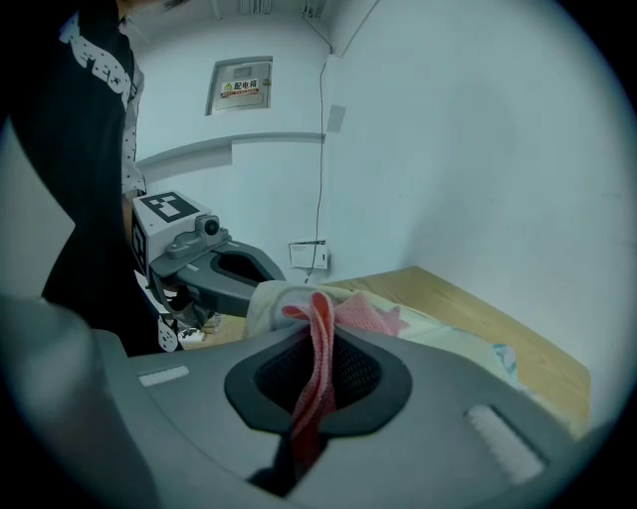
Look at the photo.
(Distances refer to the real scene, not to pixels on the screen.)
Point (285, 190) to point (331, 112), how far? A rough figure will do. Roughly 25 in
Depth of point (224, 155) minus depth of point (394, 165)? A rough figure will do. Roughly 14 in
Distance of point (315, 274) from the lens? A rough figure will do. Roughly 49 in
